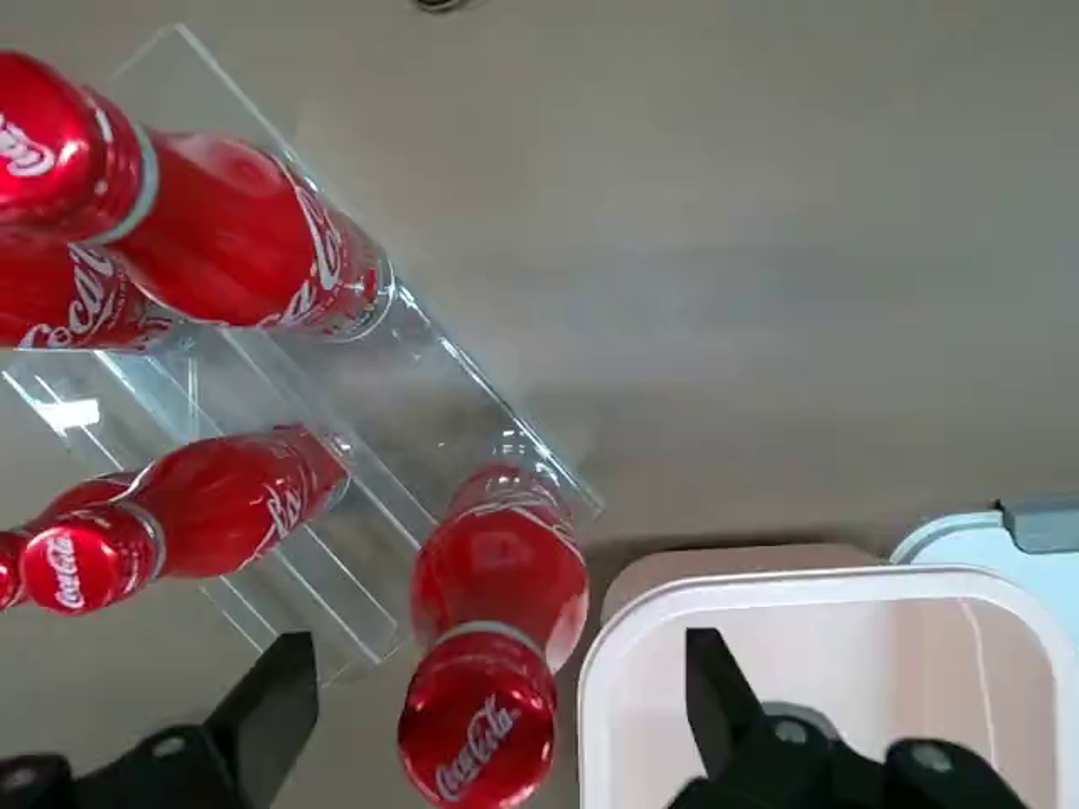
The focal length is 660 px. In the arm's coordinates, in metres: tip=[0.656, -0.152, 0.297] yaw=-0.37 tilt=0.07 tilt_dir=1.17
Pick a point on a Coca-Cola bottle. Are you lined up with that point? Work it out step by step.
Coca-Cola bottle: pixel (489, 639)
Going straight down, the gripper lands at: (505, 635)
Offset right in the picture ~ -0.001 m
Offset up in the picture ~ 0.011 m
Picture right, in the arm's axes = (cos(yaw), sin(yaw)) = (cos(-0.37), sin(-0.37)) = (0.932, -0.362)
Picture up, in the arm's axes = (-sin(yaw), cos(yaw)) = (0.362, 0.932)
Move = offset right * picture right + offset up * picture up = -0.001 * (0.932, -0.362) + 0.011 * (0.362, 0.932) = (0.003, 0.011) m
New position = tip + move = (0.656, -0.152) + (0.003, 0.011) = (0.659, -0.141) m
Length of the move = sqrt(0.003**2 + 0.011**2) = 0.011 m
Lined up (within 0.02 m)? 0.011 < 0.02, so yes
